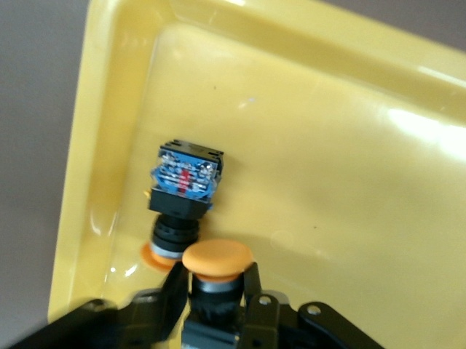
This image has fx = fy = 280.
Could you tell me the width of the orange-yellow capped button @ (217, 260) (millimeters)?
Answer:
About 36 millimeters
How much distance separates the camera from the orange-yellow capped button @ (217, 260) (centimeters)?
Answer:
About 14.4 centimeters
